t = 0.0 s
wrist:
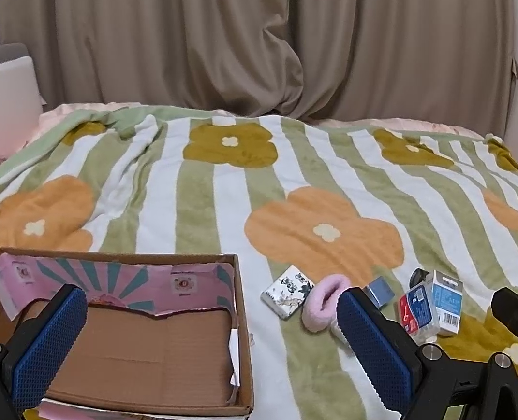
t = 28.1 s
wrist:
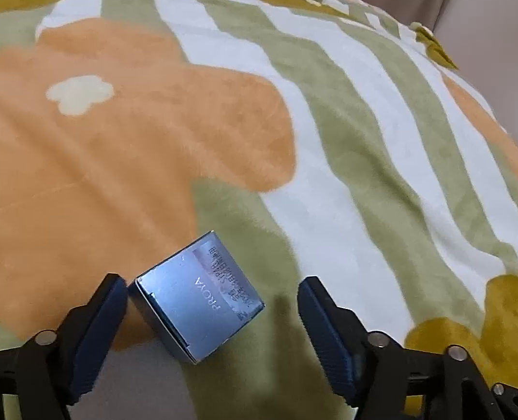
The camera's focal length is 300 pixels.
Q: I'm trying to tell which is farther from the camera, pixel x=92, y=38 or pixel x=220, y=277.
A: pixel x=92, y=38
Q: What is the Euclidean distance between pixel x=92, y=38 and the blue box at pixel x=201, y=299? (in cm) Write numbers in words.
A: twenty-four centimetres
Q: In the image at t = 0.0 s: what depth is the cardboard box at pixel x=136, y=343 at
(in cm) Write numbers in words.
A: thirty-one centimetres
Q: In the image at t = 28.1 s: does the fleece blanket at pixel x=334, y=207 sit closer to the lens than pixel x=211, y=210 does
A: no
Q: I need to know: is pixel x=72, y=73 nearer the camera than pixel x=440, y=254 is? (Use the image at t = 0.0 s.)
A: no
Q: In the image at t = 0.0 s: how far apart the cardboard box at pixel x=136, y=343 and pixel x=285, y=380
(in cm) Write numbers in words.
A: eighteen centimetres
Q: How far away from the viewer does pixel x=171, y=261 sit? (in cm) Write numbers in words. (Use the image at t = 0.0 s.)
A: thirty-one centimetres
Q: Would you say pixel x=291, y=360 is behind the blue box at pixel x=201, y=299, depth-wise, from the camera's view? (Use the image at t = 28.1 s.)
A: yes
